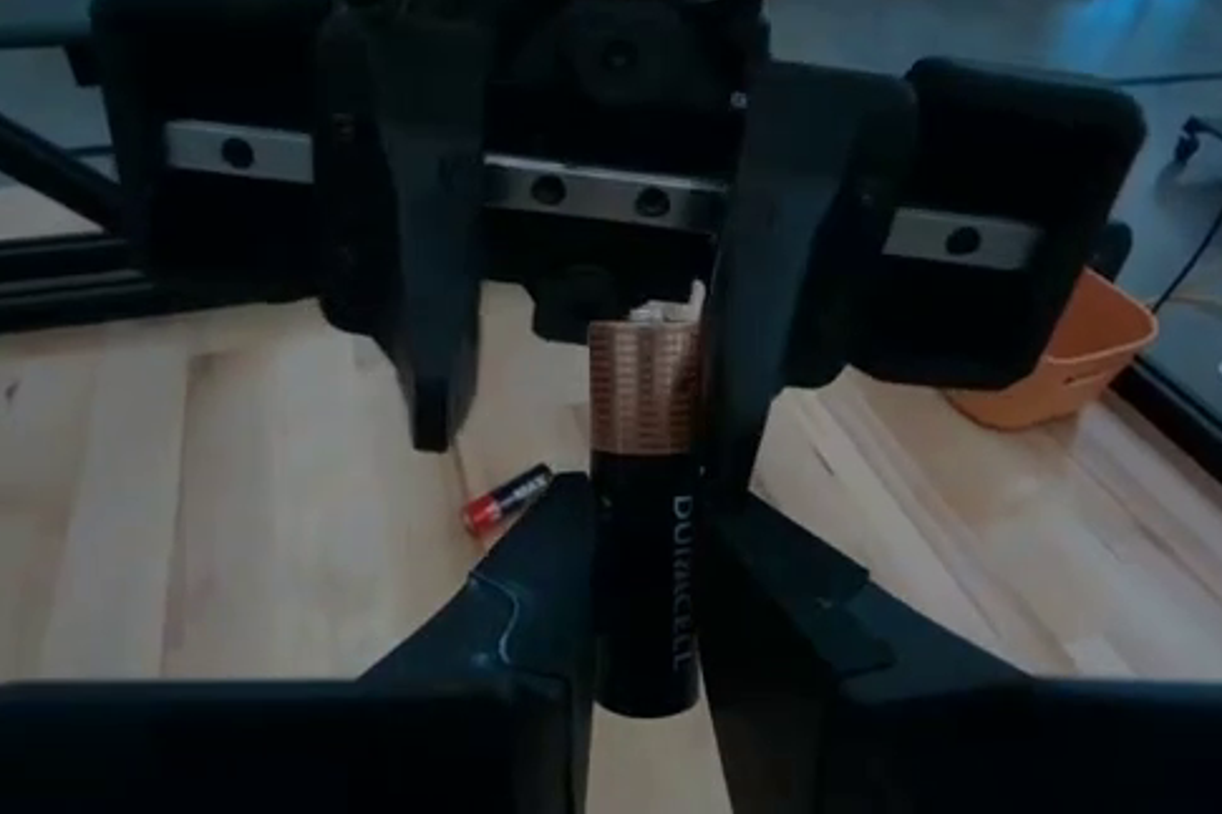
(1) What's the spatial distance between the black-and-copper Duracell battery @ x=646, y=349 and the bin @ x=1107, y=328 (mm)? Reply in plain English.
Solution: approx 474 mm
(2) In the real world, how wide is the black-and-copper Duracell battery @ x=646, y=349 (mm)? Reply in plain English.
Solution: I'd estimate 11 mm.
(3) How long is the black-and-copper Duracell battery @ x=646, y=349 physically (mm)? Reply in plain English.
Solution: I'd say 46 mm.
